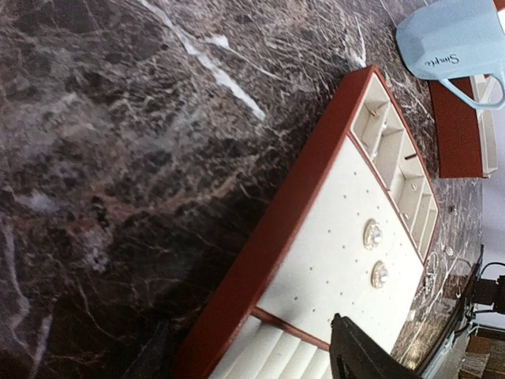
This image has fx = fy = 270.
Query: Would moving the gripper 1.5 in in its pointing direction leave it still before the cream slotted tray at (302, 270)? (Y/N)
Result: N
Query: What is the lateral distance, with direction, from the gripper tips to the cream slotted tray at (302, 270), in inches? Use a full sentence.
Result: The left/right displacement of the cream slotted tray at (302, 270) relative to the tool tip is 0.8 in to the right.
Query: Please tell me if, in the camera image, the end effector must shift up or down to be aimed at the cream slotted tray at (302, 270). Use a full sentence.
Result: In the camera picture, the vertical way to aim at the cream slotted tray at (302, 270) is up.
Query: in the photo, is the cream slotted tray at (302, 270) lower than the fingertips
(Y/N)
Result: N.
